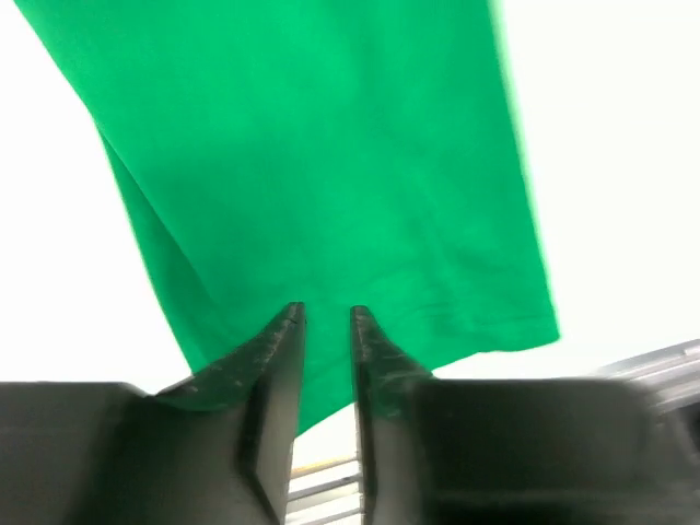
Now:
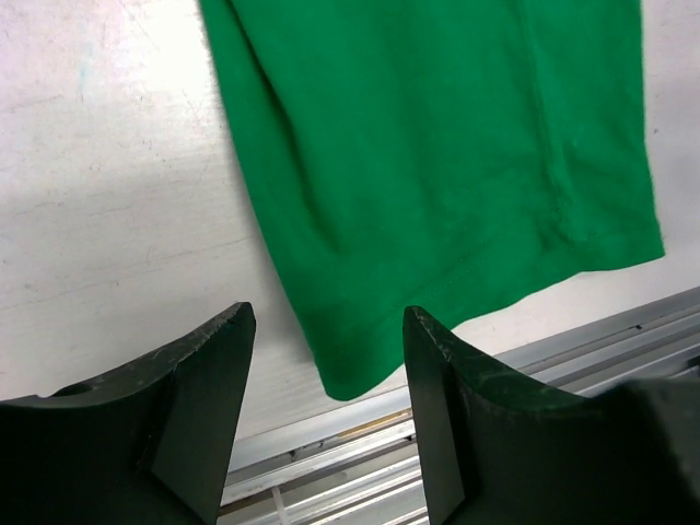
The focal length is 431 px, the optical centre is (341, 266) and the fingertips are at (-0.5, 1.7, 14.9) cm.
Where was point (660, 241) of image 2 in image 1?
[555, 328]
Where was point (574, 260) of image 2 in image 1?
[472, 343]
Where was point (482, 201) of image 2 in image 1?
[373, 299]
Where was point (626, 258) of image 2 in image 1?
[523, 341]
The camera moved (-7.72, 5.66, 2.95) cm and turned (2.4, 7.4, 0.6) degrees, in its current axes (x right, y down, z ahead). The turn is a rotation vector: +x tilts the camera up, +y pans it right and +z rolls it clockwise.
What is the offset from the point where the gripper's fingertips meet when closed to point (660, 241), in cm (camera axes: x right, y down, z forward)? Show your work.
Same point in image 1: (555, 328)
Lens distortion: small
Without the rotation = (555, 328) rotated by (-2.4, -7.4, -0.6) degrees = (491, 341)
Shift in x = 491 - 660 = -169 px
Pixels from centre = 491 - 341 = 150 px
Depth = (focal length · move right - pixels from centre · move ahead) / shift = (431 · (-7.72) - 150 · 2.95) / (-169) = (-3327.32 - 442.5) / (-169) = -3769.82 / (-169) = 22.3 cm
Right of the camera ≈ 16.7 cm
Down from the camera ≈ -1.3 cm
Offset = (right, down, depth) - fingertips = (16.7, -1.3, 22.3) - (-0.5, 1.7, 14.9) = (17.2, -3.0, 7.4) cm
Between the fingers? no
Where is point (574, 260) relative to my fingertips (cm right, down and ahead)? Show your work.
Same point in image 1: (472, 343)
Lens distortion: small
Without the rotation = (472, 343) rotated by (-2.4, -7.4, -0.6) degrees = (415, 358)
Shift in x = 415 - 574 = -159 px
Pixels from centre = 415 - 341 = 74 px
Depth = (focal length · move right - pixels from centre · move ahead) / shift = (431 · (-7.72) - 74 · 2.95) / (-159) = (-3327.32 - 218.3) / (-159) = -3545.62 / (-159) = 22.3 cm
Right of the camera = (x - centre x) · depth / focal length = (574 - 341) · 22.3 / 431 = 12.1 cm
Down from the camera = (y - centre y) · depth / focal length = (260 - 266) · 22.3 / 431 = -0.3 cm
Offset = (right, down, depth) - fingertips = (12.1, -0.3, 22.3) - (-0.5, 1.7, 14.9) = (12.6, -2.0, 7.4) cm
Between the fingers? no
